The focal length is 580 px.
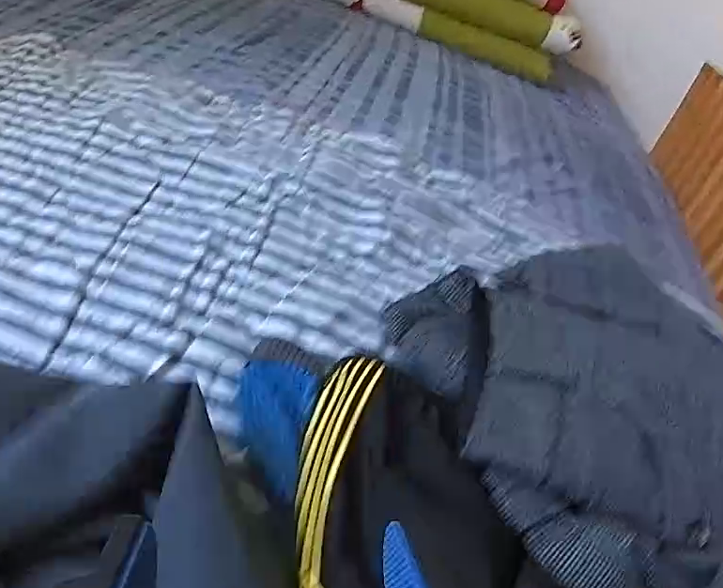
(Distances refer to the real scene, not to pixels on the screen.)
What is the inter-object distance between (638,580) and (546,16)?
3.565ft

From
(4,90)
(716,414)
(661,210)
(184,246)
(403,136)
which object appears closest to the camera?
(716,414)

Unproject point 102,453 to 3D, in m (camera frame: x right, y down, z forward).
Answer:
(-0.117, 0.071, 0.240)

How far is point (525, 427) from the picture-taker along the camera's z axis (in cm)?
29.3

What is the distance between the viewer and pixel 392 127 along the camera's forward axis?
71.1 centimetres

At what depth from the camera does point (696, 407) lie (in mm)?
318

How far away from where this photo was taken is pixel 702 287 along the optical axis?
76.0 centimetres

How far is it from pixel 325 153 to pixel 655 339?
35.6cm

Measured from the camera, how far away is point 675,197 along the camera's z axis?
100.7 cm

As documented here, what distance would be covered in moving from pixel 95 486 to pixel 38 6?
81.0cm

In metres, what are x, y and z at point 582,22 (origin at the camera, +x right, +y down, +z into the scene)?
(0.614, -0.745, 1.379)

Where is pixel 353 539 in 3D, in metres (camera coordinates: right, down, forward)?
(-0.002, 0.109, 0.244)

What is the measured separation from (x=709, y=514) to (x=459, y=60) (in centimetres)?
98.9

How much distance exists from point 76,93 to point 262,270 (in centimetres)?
31.2

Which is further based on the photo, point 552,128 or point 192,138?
point 552,128

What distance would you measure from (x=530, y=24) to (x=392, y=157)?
2.175 feet

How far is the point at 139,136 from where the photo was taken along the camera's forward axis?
1.623 ft

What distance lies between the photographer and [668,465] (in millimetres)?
294

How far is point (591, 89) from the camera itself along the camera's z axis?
1.376 m

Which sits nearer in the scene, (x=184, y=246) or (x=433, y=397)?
(x=433, y=397)

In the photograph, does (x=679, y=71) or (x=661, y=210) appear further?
(x=679, y=71)

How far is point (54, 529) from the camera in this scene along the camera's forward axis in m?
0.216

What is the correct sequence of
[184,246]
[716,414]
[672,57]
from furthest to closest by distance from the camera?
[672,57], [184,246], [716,414]
